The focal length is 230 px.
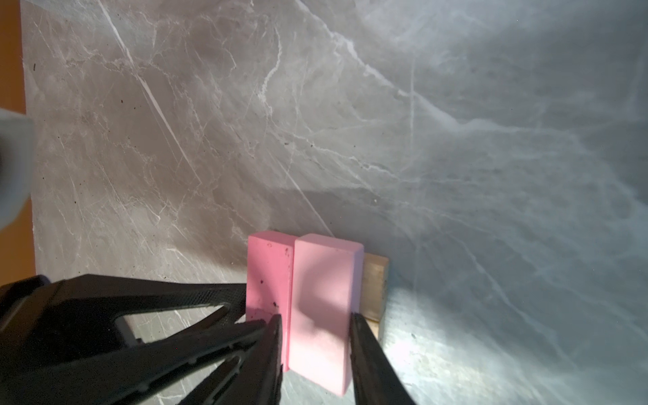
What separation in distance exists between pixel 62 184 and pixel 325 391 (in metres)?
0.448

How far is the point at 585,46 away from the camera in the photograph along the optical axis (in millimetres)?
79

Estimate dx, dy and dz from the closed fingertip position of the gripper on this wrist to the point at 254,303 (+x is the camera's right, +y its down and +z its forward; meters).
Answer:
(-0.032, 0.002, 0.025)

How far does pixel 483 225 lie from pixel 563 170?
0.102ft

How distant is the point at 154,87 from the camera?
8.23 inches

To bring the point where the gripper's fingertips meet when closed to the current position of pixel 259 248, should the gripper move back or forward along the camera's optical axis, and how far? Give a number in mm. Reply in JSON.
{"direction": "forward", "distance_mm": 22}

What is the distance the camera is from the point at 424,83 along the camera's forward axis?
0.104m

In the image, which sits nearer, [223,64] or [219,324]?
[219,324]

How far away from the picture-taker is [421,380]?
11.0 cm

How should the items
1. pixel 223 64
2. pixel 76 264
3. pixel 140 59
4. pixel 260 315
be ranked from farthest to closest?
pixel 76 264 > pixel 140 59 > pixel 223 64 > pixel 260 315

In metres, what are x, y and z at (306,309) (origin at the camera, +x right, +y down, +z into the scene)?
(-0.004, 0.049, 0.104)

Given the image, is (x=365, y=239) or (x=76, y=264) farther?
(x=76, y=264)

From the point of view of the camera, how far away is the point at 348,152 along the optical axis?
0.401 ft

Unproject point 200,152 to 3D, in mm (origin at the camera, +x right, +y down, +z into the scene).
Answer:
(-92, -33, 181)

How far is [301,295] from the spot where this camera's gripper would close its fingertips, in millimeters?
15

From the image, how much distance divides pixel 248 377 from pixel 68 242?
44.1cm

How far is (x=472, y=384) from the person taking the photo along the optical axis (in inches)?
3.92

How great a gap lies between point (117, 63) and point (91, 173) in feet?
0.446

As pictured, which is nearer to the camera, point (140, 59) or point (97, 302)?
point (97, 302)

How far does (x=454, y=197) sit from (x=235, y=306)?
0.404 ft

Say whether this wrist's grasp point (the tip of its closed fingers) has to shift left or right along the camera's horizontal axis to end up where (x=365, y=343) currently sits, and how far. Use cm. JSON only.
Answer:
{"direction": "right", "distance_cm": 1.7}

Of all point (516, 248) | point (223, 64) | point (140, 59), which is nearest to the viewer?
point (516, 248)

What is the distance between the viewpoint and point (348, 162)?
122 millimetres

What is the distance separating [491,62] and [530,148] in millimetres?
36

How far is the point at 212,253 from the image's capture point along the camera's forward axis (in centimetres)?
17.9

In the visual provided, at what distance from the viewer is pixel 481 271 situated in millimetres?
96

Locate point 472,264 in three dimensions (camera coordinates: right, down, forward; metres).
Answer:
(0.067, 0.027, 0.098)
